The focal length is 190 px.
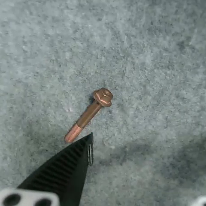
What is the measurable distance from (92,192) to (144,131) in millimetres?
106

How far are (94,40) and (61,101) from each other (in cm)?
7.0

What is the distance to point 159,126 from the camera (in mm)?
188

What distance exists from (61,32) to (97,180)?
0.541 feet

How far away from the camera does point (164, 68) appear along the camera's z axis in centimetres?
16.7

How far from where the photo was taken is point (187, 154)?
191mm

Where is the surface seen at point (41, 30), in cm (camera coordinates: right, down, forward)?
(-5.6, -6.6, 17.9)

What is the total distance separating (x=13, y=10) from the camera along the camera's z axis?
0.18 m

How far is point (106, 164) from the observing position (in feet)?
0.71

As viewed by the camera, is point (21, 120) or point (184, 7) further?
point (21, 120)

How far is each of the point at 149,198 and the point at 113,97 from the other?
125 mm

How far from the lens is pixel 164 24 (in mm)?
155

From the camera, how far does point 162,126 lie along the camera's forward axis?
18.7 cm

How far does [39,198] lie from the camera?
72mm

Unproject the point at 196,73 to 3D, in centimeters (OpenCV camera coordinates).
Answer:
(7.8, -2.5, 16.4)

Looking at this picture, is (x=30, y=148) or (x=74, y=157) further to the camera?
(x=30, y=148)

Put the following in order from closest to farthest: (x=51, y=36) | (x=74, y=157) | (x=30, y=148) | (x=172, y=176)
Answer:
1. (x=74, y=157)
2. (x=51, y=36)
3. (x=172, y=176)
4. (x=30, y=148)
